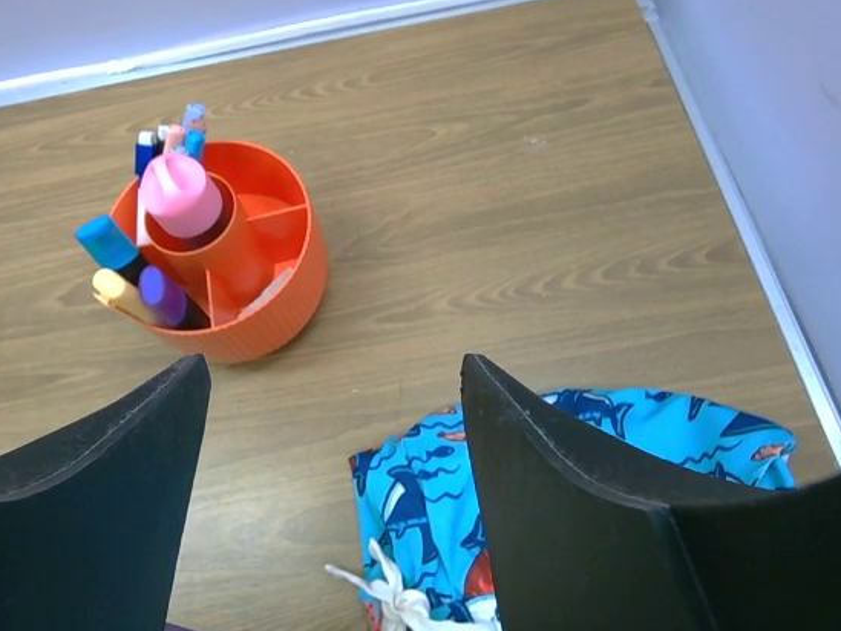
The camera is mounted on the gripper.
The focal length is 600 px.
- Is the fat pink-capped marker at [184, 199] or the pen at [101, 238] nearer my end effector?
- The fat pink-capped marker
